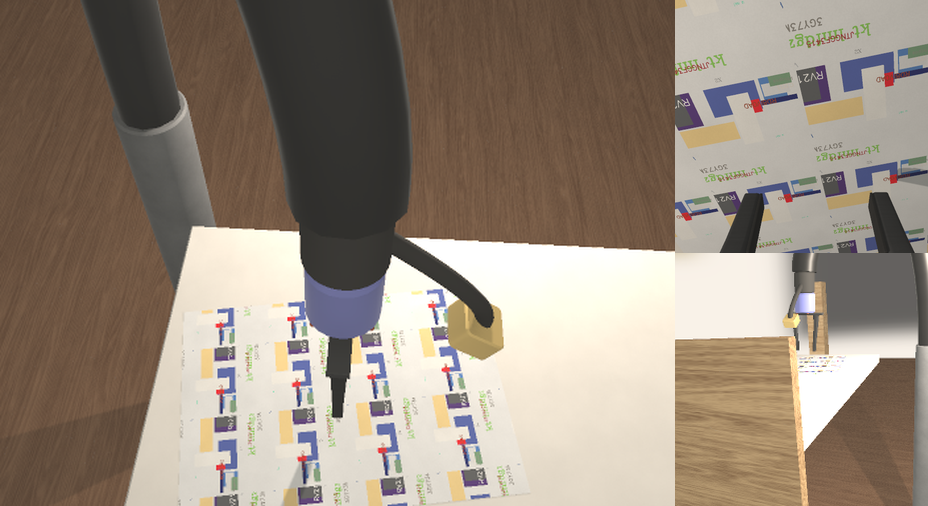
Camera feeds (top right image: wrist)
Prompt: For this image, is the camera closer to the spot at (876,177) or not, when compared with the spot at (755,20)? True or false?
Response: false

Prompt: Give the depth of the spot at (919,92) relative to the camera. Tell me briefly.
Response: Close to 14.3 cm.

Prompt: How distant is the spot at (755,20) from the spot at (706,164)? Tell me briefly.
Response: That's roughly 8.9 cm.

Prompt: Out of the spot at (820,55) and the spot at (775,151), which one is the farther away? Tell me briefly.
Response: The spot at (775,151) is deeper.

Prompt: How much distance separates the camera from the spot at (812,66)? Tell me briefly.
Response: Roughly 13.5 cm from the viewpoint.

